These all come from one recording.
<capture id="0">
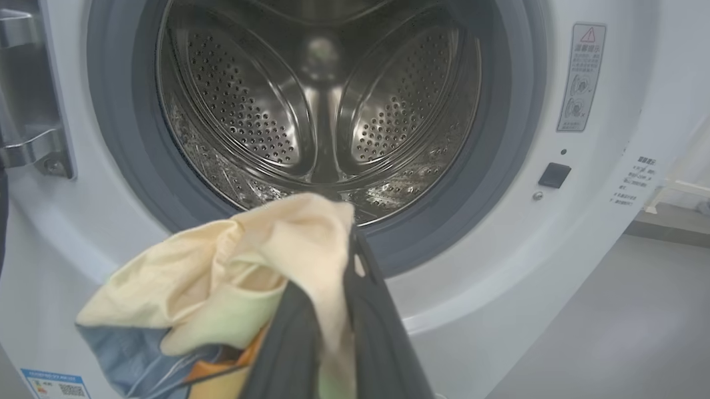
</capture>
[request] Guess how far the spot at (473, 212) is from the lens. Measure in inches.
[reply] Estimated at 12.3 inches.
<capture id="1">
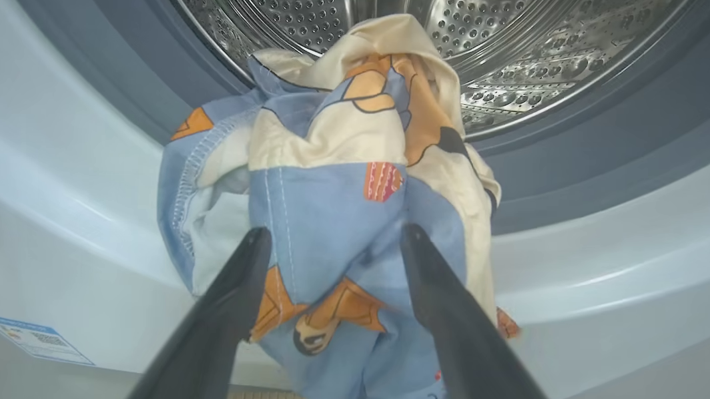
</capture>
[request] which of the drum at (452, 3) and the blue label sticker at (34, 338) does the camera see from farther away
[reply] The drum is further away.
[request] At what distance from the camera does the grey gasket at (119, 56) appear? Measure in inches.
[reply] The grey gasket at (119, 56) sits about 5.0 inches away.
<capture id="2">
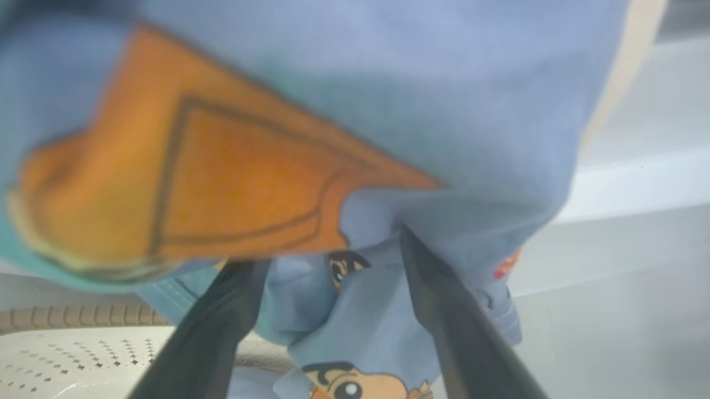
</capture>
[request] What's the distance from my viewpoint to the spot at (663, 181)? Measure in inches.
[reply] Around 5.5 inches.
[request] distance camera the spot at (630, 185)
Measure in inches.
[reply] Close to 5.6 inches.
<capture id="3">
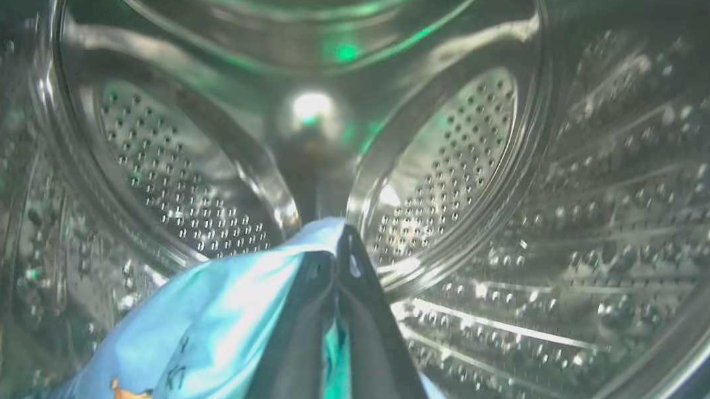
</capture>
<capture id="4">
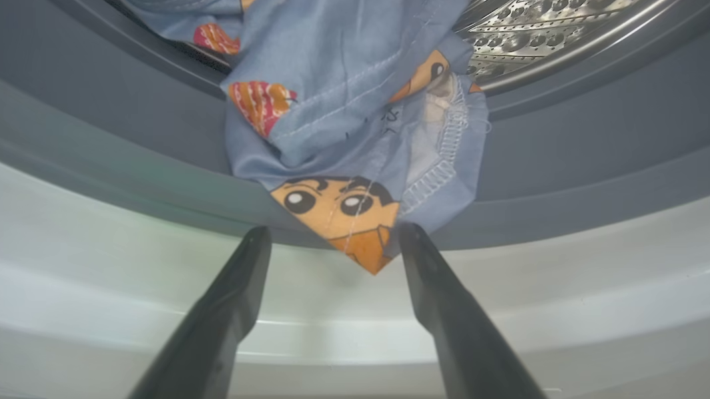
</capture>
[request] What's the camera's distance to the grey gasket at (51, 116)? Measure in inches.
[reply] It's roughly 3.0 inches from the lens.
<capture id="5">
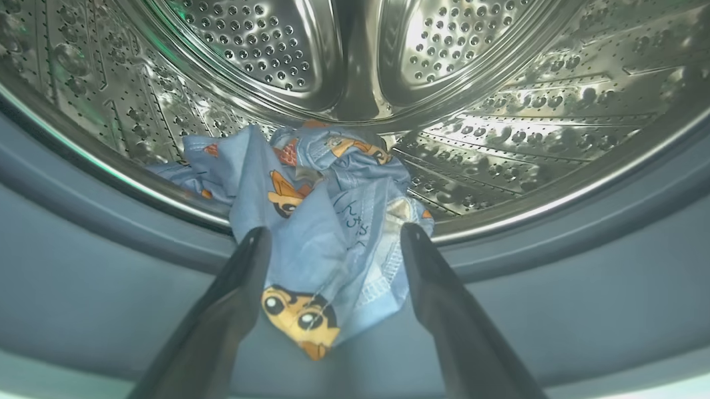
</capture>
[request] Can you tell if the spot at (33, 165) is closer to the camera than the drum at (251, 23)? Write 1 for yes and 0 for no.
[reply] 1
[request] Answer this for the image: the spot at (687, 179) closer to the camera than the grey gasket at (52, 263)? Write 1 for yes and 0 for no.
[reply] 0
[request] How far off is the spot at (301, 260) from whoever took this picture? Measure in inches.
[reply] That's 6.0 inches.
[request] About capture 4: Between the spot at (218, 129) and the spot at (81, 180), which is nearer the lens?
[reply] That's the spot at (81, 180).
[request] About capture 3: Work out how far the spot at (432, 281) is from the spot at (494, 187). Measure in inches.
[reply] Approximately 5.2 inches.
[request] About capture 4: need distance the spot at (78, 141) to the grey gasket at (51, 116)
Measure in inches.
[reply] Best guess: 0.3 inches.
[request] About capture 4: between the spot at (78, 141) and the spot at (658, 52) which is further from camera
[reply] That's the spot at (658, 52).
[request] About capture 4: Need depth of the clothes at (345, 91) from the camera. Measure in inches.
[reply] 4.2 inches from the camera.
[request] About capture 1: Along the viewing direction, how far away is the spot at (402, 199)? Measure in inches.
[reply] Its depth is about 5.9 inches.
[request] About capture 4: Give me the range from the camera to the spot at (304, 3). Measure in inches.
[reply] Roughly 3.8 inches from the viewpoint.
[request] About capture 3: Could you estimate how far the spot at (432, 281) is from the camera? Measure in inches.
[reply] Its depth is about 15.9 inches.
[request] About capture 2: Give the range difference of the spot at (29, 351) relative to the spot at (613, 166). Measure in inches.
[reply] The spot at (29, 351) is 1.2 inches farther back.
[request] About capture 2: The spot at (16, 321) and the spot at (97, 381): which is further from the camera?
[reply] The spot at (97, 381) is the more distant one.
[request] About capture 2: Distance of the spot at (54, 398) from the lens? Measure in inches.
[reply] I'd say 8.8 inches.
